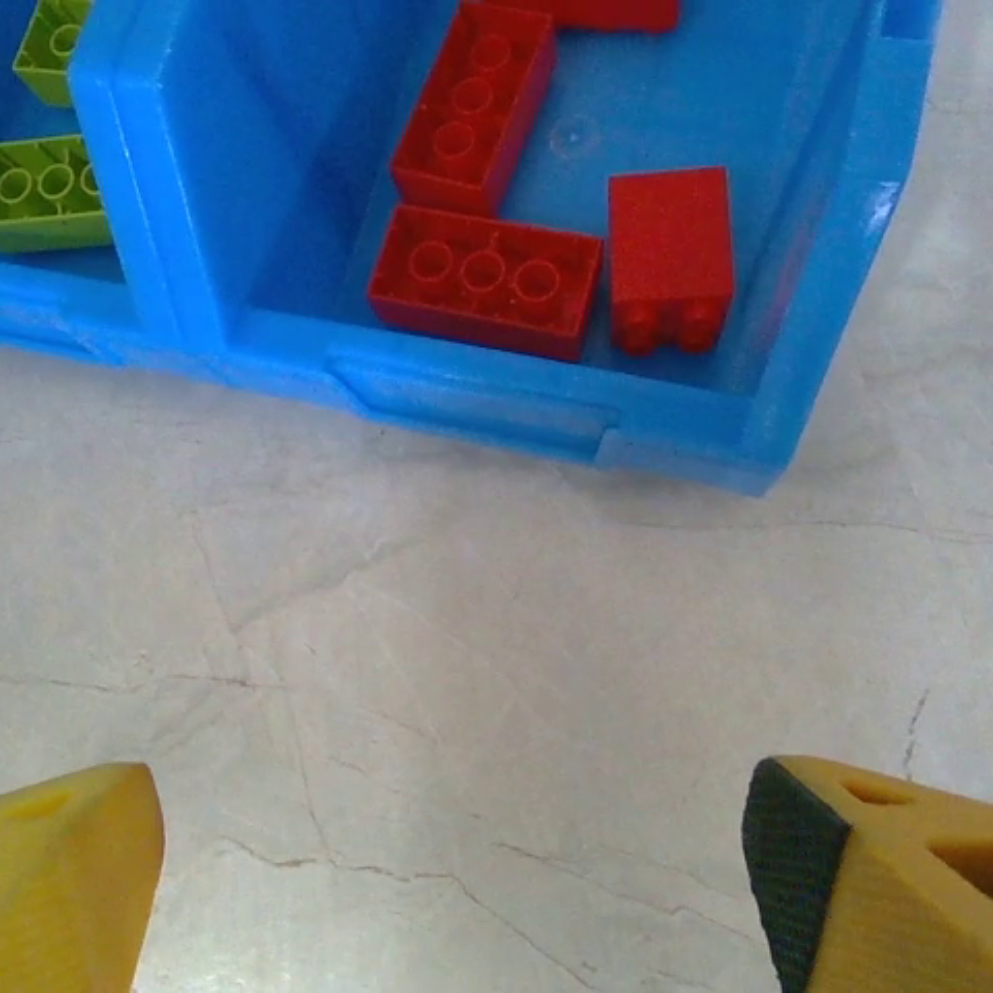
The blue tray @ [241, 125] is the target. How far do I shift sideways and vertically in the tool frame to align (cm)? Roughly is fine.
Left by 5 cm / up by 7 cm
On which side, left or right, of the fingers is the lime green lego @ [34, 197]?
Left
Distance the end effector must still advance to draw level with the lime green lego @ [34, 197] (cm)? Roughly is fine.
23 cm
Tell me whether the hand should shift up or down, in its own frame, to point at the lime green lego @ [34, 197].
Up
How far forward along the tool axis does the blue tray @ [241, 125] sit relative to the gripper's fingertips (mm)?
146 mm
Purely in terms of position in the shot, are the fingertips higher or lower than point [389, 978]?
Higher
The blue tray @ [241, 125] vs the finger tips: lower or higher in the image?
Higher
